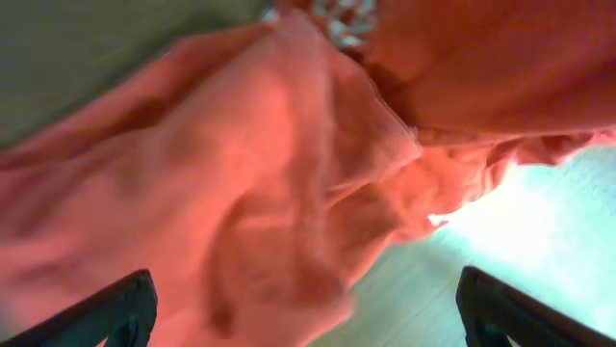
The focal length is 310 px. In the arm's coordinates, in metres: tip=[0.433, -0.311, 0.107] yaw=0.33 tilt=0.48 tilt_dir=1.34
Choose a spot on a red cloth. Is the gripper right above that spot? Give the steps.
Red cloth: at (250, 183)
Going straight down, the gripper lands at: (267, 227)
Error right in the image ≈ -0.010 m
Error up in the image ≈ 0.024 m
Image right, in the arm's axes = (cos(yaw), sin(yaw)) = (cos(0.33), sin(0.33)) = (0.946, 0.324)
Image up, in the arm's axes = (-sin(yaw), cos(yaw)) = (-0.324, 0.946)
Move = error right × image right + error up × image up = -0.010 × (0.946, 0.324) + 0.024 × (-0.324, 0.946) = (-0.017, 0.019) m
New position = tip + move = (0.433, -0.311) + (-0.017, 0.019) = (0.416, -0.292) m
Distance to move = √((-0.017)² + 0.019²) = 0.025 m
Lined up (within 0.02 m)? 0.025 ≥ 0.02, so no
